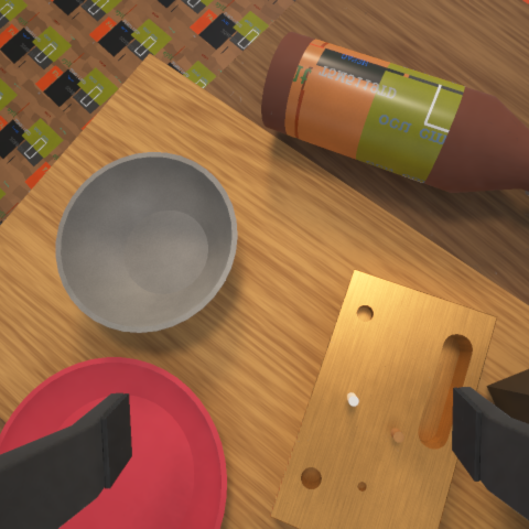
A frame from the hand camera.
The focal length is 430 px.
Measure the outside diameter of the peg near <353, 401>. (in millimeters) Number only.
5
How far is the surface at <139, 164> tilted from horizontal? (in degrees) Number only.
72
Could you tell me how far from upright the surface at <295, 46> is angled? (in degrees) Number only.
75
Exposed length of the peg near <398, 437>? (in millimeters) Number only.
10
